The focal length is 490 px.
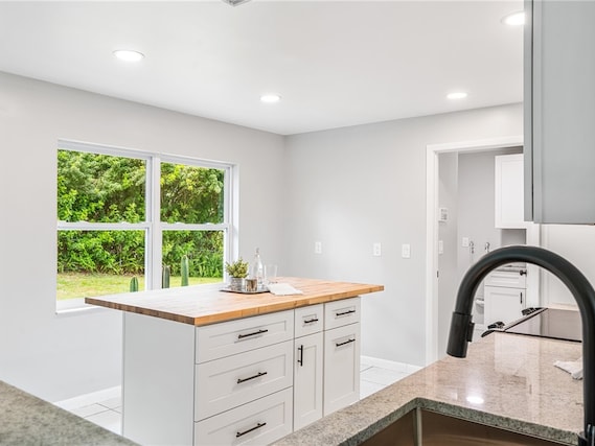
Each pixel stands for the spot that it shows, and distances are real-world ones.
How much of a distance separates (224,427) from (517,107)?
3.19 m

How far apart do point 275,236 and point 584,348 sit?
4565 millimetres

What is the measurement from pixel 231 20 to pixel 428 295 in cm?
293

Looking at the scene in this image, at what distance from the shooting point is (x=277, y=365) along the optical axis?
268 centimetres

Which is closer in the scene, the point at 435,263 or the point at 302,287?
the point at 302,287

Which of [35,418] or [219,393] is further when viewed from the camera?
[219,393]

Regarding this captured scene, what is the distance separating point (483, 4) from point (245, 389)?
2.09m

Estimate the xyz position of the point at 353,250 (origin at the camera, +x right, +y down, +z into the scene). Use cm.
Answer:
(54, 26, 479)

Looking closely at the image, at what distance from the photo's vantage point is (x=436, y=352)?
4.32 meters

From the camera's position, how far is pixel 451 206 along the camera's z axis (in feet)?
15.6

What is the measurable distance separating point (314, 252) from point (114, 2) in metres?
3.35

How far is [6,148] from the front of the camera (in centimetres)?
310

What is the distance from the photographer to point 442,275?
4.60 m

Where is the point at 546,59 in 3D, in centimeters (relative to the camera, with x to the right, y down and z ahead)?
(30, -20, 60)

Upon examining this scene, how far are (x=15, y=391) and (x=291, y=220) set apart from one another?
420cm

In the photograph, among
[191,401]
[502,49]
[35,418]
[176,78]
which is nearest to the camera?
[35,418]

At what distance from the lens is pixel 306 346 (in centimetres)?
286

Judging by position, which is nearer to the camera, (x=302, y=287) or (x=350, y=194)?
(x=302, y=287)

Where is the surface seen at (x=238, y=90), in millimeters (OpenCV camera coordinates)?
(-416, -942, 3500)

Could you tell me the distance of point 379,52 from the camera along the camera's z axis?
2745 millimetres

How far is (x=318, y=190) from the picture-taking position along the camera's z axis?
5.05m

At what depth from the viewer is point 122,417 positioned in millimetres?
2630

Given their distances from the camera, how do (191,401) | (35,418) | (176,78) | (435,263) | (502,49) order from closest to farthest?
(35,418) < (191,401) < (502,49) < (176,78) < (435,263)
